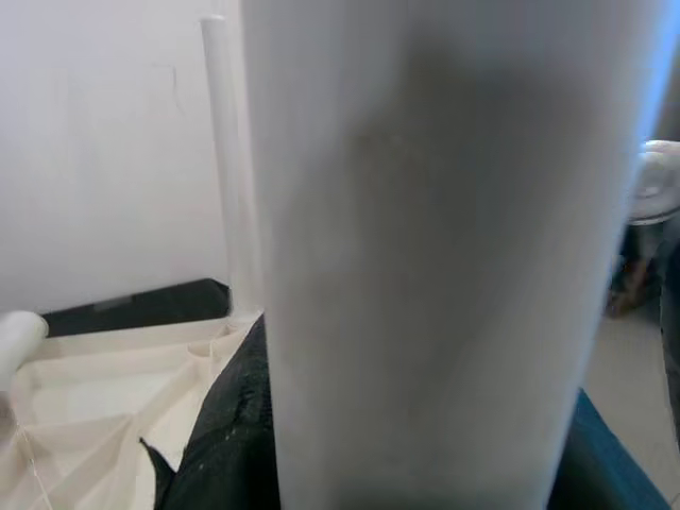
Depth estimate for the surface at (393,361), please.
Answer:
2.3 inches
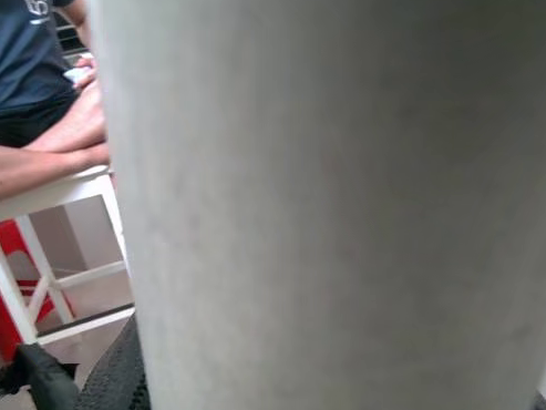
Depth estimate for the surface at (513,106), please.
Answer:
1.7 inches
